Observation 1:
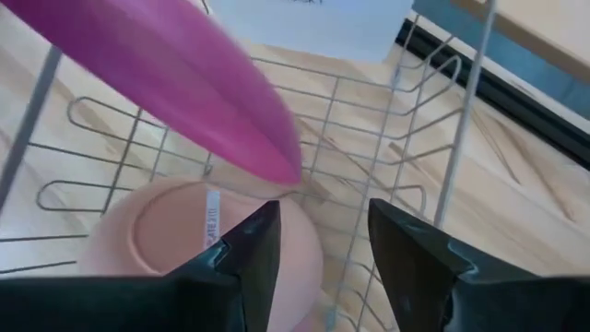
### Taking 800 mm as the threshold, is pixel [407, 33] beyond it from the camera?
No

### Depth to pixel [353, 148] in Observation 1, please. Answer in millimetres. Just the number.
340

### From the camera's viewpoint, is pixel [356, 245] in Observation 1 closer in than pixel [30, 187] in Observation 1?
Yes

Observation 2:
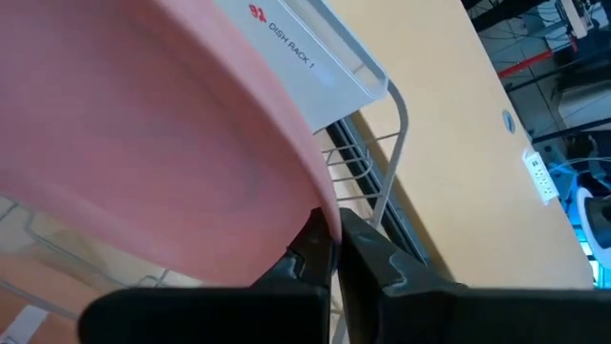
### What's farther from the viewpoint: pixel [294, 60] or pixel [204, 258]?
pixel [294, 60]

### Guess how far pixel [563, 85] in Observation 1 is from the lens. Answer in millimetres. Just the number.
321

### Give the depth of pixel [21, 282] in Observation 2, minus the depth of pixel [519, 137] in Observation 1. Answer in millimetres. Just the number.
-93

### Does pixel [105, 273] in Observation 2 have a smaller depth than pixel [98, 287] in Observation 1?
No

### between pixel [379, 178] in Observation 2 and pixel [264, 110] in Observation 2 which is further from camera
pixel [379, 178] in Observation 2

